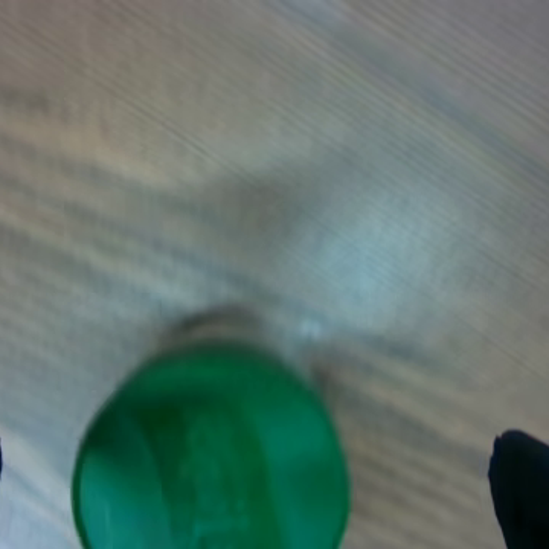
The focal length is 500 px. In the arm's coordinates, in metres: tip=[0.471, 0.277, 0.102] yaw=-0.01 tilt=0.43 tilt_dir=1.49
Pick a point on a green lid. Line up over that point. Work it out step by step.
Green lid: pixel (209, 471)
Where the gripper would land: (251, 425)
Gap right in the picture ≈ -0.010 m
Gap up in the picture ≈ -0.011 m
Picture right, in the arm's axes = (cos(yaw), sin(yaw)) = (cos(-0.01), sin(-0.01)) = (1.000, -0.010)
Picture up, in the arm's axes = (-sin(yaw), cos(yaw)) = (0.010, 1.000)
Move = gap right * picture right + gap up * picture up = -0.010 * (1.000, -0.010) + (-0.011) * (0.010, 1.000) = (-0.010, -0.011) m
New position = tip + move = (0.471, 0.277) + (-0.010, -0.011) = (0.461, 0.266) m
Length of the move = sqrt((-0.010)^2 + (-0.011)^2) = 0.015 m
Lined up before moving (within 0.02 m)? 0.015 < 0.02, so yes
